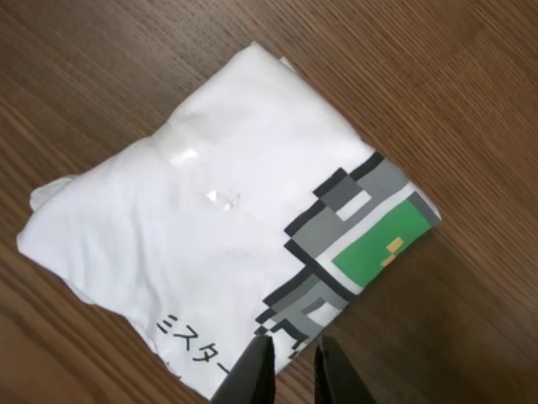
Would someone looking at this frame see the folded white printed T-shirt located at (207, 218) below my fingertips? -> No.
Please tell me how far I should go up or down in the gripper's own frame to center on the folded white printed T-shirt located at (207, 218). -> Down 3.0 cm.
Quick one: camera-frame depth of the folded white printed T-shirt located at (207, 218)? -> 21.9 cm.
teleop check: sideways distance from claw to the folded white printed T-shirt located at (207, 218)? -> Left 4.7 cm.
